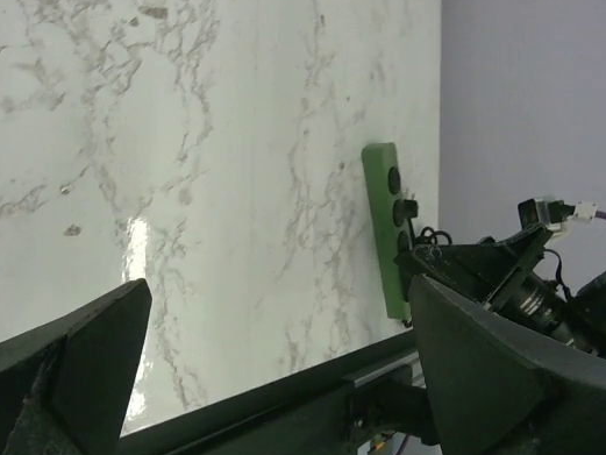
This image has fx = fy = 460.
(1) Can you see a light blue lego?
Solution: No.
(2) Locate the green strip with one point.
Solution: (385,228)
